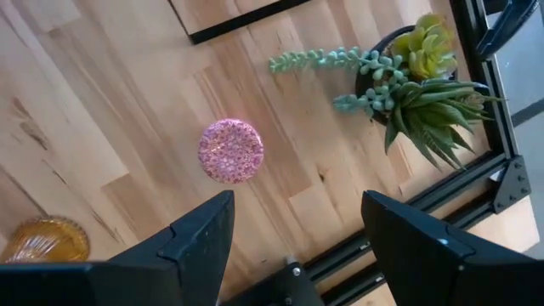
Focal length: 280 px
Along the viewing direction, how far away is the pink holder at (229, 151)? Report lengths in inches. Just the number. 10.2
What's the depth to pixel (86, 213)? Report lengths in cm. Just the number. 27.9
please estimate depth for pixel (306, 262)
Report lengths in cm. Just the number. 34.6
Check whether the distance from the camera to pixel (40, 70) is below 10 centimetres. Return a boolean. false
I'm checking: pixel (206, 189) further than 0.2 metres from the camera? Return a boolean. true
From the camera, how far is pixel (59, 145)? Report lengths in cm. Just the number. 26.2
